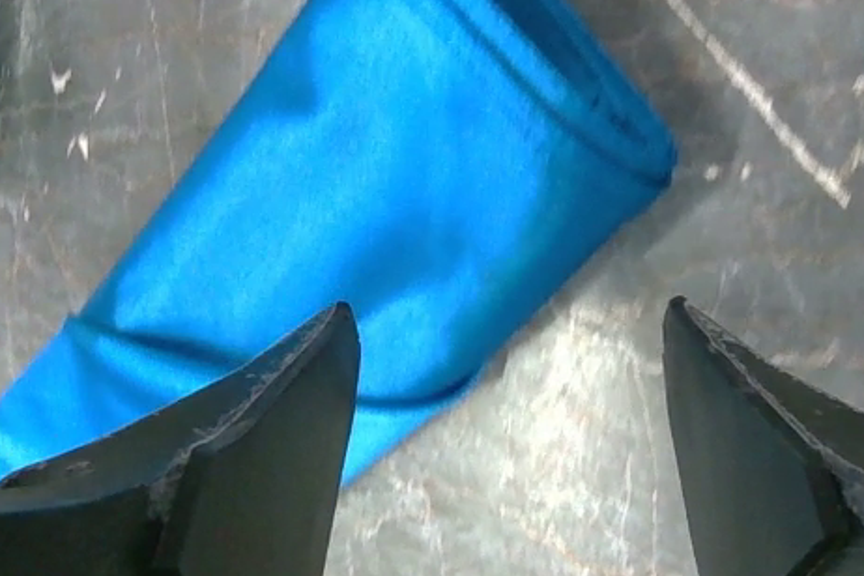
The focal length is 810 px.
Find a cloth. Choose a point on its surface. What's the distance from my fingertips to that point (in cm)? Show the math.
Where the fingertips would meet: pixel (509, 322), depth ≈ 15.0 cm
Cloth: pixel (436, 152), depth ≈ 16.9 cm
Forward = object depth - fingertip depth = 16.9 - 15.0 = 1.9 cm
Right of the fingertips ≈ -1.5 cm
Down from the fingertips ≈ -3.3 cm
Straight-line distance = √(forward² + right² + down²) = √(1.9² + (-1.5)² + (-3.3)²) = 4.1 cm
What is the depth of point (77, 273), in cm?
27.9
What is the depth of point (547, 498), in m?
0.20
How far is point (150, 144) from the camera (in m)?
0.26
